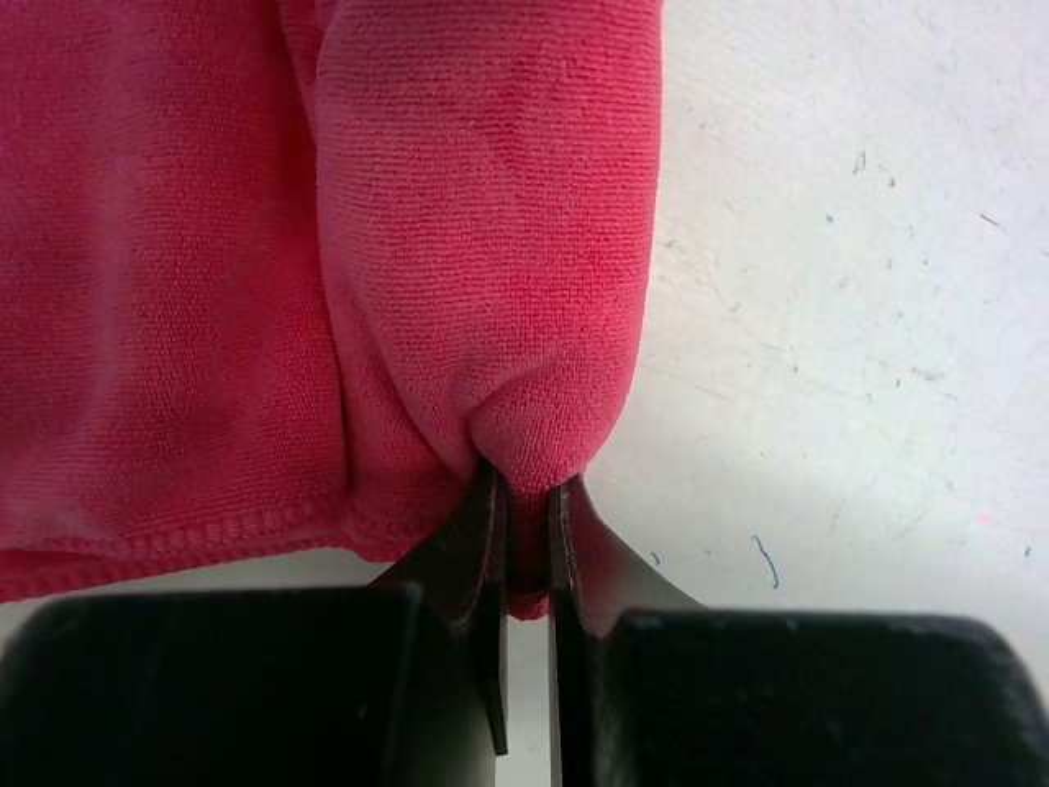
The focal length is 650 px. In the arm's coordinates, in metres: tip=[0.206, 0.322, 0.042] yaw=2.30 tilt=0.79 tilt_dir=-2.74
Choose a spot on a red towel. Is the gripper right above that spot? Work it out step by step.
Red towel: at (325, 241)
Where the gripper would land: (495, 452)
Error right in the image: about -0.043 m
Error up in the image: about 0.054 m
Image right, in the arm's axes = (cos(yaw), sin(yaw)) = (cos(2.30), sin(2.30)) = (-0.666, 0.746)
Image up, in the arm's axes = (-sin(yaw), cos(yaw)) = (-0.746, -0.666)
Move = error right * image right + error up * image up = -0.043 * (-0.666, 0.746) + 0.054 * (-0.746, -0.666) = (-0.012, -0.068) m
New position = tip + move = (0.206, 0.322) + (-0.012, -0.068) = (0.194, 0.254) m
Length of the move = sqrt((-0.012)^2 + (-0.068)^2) = 0.069 m
Lined up (within 0.02 m)? 0.069 >= 0.02, so no
